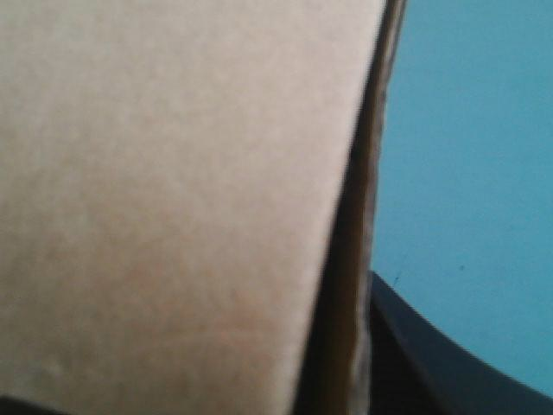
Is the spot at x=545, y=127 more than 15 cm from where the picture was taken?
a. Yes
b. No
a
